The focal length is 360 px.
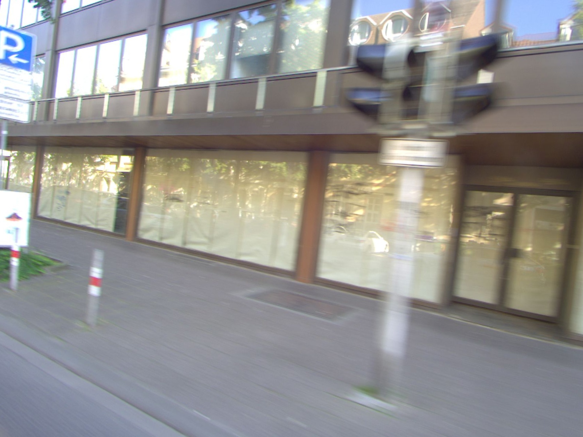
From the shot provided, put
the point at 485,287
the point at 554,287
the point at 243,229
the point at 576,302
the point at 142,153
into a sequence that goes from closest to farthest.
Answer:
the point at 576,302, the point at 554,287, the point at 485,287, the point at 243,229, the point at 142,153

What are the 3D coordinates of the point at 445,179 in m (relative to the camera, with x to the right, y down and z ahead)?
(2.76, -0.67, 6.43)

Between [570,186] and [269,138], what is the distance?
549cm

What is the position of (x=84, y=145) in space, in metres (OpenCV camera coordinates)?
(-7.08, -2.38, 12.44)

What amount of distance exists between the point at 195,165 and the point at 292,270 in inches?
156

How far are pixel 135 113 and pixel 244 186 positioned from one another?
334cm

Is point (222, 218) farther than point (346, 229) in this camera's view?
Yes

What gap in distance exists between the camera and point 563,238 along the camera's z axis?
20.5ft

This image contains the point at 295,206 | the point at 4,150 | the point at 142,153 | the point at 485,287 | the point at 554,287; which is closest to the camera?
the point at 554,287

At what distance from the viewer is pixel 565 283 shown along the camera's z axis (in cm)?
617

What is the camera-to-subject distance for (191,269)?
7.80m

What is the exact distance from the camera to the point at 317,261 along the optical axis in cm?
756

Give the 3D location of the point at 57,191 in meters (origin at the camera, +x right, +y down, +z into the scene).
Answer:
(-8.52, -0.93, 13.22)

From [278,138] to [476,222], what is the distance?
418 centimetres

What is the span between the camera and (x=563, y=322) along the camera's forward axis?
605 centimetres

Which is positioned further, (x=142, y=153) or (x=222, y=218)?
(x=142, y=153)

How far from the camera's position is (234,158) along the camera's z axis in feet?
29.4

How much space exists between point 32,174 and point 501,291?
1608 centimetres

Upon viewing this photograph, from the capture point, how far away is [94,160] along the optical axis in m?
12.1

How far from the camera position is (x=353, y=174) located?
732cm

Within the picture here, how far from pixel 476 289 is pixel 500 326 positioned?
111cm

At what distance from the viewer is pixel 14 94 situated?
588 cm

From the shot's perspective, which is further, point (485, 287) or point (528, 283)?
point (485, 287)
